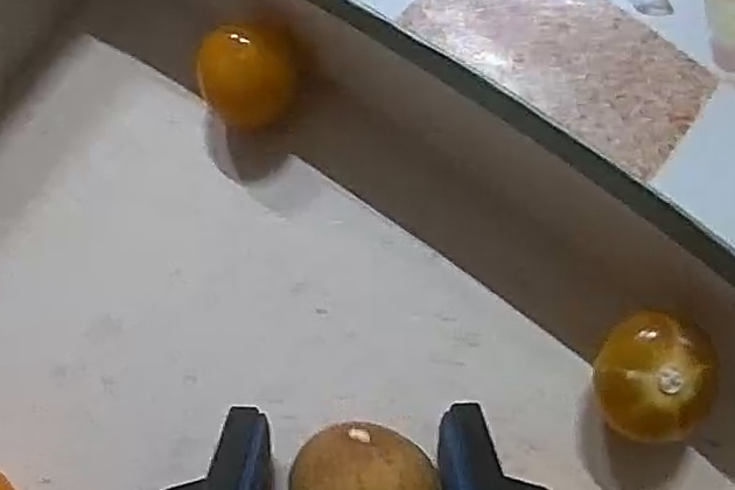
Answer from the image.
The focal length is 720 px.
If this image were displayed mirrored, would the smaller orange at 247,61 show up on the right or left half?
Answer:
Right.
If the image is cropped to the columns between its right edge and the round brown fruit at 364,487's center, is the smaller orange at 247,61's center inside the crop?
Answer:
No.
